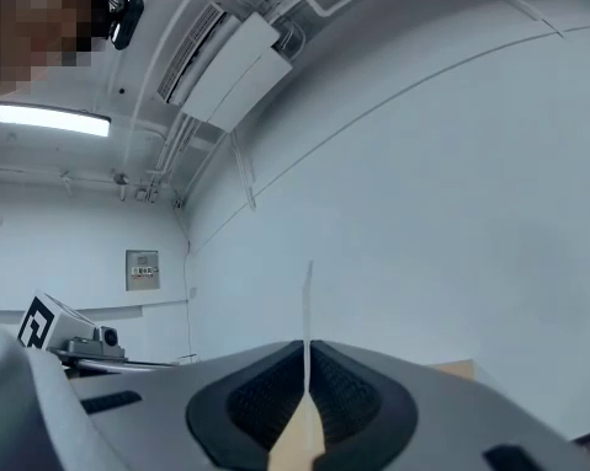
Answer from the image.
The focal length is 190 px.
Who is nearer to the camera, the point at [341, 240] or the point at [230, 253]?
Options: the point at [341, 240] | the point at [230, 253]
the point at [341, 240]
Check which of the point at [450, 351] and the point at [180, 349] is farther from the camera.
Options: the point at [180, 349] | the point at [450, 351]
the point at [180, 349]
If I'm looking through this camera, how far away is the point at [278, 295]?
Options: 2.1 m | 3.4 m | 1.3 m | 0.8 m
1.3 m
Tell which is farther away: the point at [278, 229] or the point at [359, 325].
Options: the point at [278, 229] | the point at [359, 325]
the point at [278, 229]
